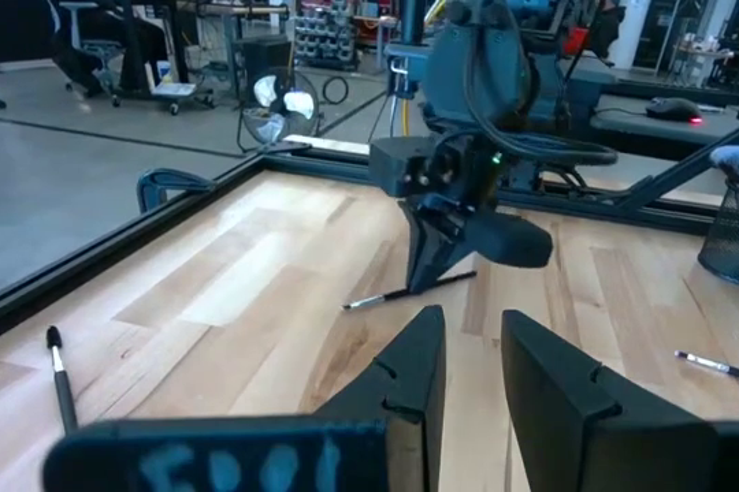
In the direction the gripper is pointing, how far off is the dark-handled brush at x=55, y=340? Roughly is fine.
Roughly 17 cm
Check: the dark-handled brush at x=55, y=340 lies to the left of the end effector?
Yes
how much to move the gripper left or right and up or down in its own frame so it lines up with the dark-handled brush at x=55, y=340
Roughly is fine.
28 cm to the left; 11 cm down
